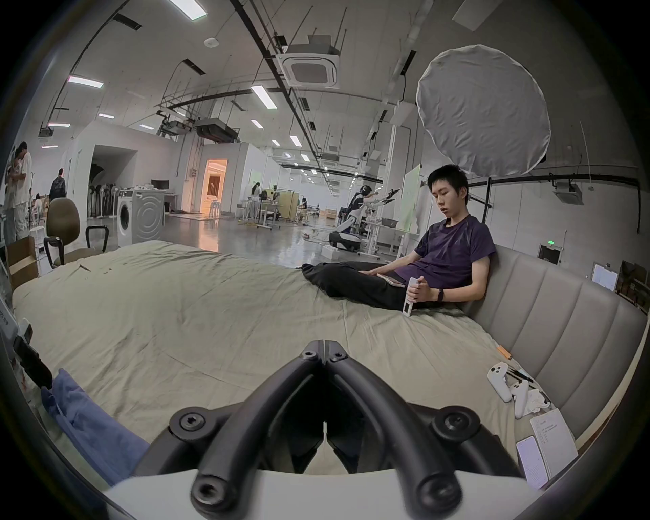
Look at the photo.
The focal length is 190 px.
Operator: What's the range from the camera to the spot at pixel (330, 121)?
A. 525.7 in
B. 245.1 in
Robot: B
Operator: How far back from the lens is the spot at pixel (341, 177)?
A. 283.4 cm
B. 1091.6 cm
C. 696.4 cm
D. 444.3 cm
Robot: C
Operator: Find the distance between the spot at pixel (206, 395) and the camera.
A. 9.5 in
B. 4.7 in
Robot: A
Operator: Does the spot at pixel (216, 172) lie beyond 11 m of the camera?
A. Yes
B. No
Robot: B
